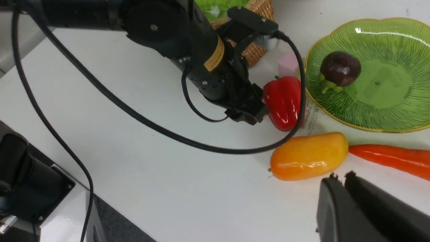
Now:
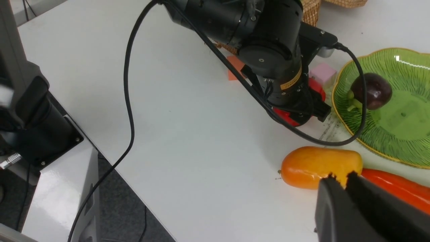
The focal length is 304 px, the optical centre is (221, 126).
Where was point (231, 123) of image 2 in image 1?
[214, 132]
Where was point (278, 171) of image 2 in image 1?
[269, 169]
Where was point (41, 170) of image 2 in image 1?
[40, 226]
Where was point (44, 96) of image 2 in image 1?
[25, 153]
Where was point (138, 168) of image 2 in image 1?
[133, 199]
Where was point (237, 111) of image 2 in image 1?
[217, 118]
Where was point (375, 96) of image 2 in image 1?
[345, 73]
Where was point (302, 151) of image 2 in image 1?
[286, 144]
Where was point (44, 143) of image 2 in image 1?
[36, 197]
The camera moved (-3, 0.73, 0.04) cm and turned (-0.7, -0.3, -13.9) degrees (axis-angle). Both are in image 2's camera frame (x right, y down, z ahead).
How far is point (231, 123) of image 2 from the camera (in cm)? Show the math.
In image 1: (214, 132)
Lens distortion: small
Without the rotation = (214, 132) rotated by (0.7, 0.3, 13.9) degrees = (215, 127)
Disparity in x = 215 - 231 = -16 px
Pixels from centre = 215 - 221 = -6 px
Depth = (focal length · move right - pixels from centre · move ahead) / disparity = (304 · (-3) - (-6) · 0.04) / (-16) = (-912 - (-0.24)) / (-16) = -911.76 / (-16) = 57.0 cm
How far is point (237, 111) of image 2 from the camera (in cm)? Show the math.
In image 1: (217, 118)
Lens distortion: small
Without the rotation = (217, 118) rotated by (0.7, 0.3, 13.9) degrees = (221, 114)
Disparity in x = 221 - 237 = -16 px
Pixels from centre = 221 - 221 = 0 px
Depth = (focal length · move right - pixels from centre · move ahead) / disparity = (304 · (-3) - 0 · 0.04) / (-16) = (-912 - 0) / (-16) = -912 / (-16) = 57.0 cm
